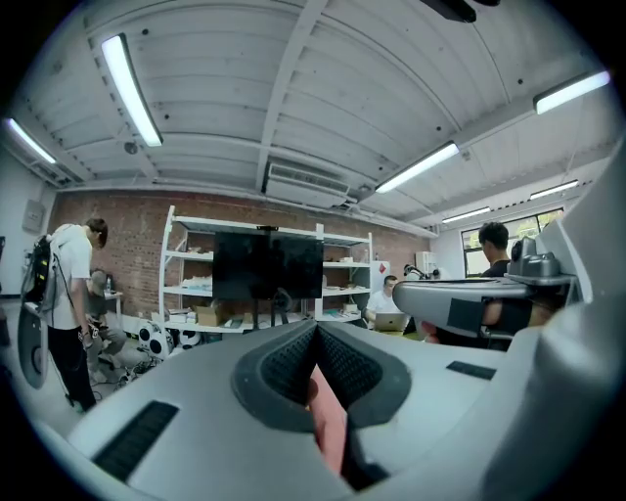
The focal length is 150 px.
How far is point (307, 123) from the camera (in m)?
1.316
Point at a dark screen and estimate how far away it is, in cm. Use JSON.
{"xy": [266, 266], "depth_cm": 153.0}
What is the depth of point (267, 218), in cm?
244.4
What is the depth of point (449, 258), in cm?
391.2
